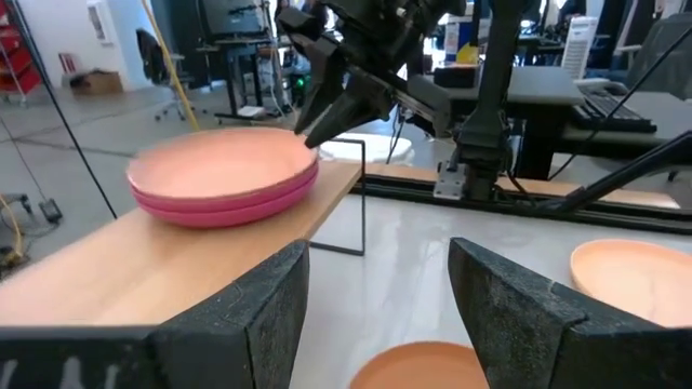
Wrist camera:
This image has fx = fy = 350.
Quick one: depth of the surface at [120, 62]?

approx. 507.0 centimetres

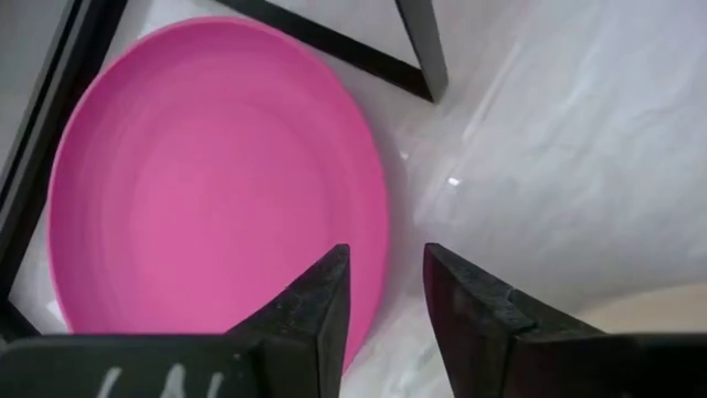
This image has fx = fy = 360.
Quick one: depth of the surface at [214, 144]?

approx. 18.9 centimetres

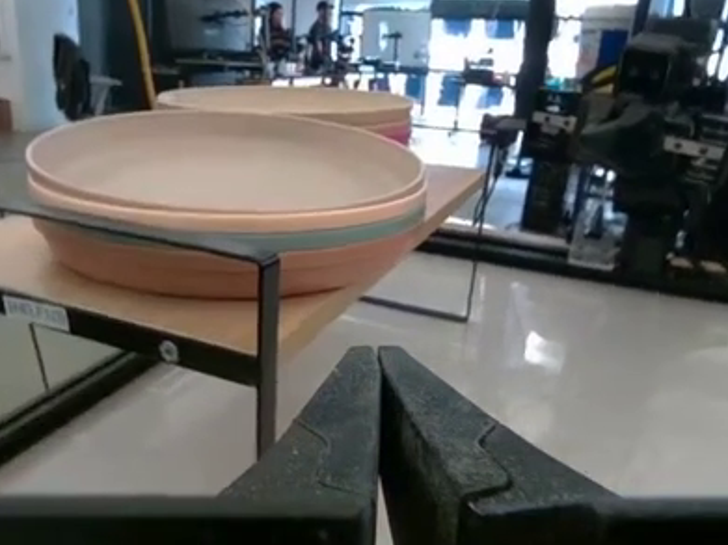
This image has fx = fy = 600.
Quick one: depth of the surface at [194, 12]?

approx. 392.1 centimetres

